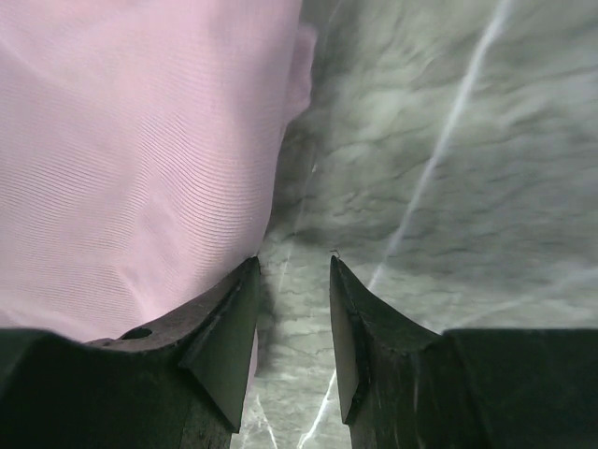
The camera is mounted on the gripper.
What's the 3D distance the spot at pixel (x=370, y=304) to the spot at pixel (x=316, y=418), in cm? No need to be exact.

15 cm

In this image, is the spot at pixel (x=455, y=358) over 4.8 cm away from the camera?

nope

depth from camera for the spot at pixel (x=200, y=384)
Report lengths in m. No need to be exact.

0.07 m

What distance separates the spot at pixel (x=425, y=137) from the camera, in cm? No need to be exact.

13 cm

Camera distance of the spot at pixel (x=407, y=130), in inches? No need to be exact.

5 in

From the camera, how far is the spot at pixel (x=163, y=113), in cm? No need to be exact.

14 cm

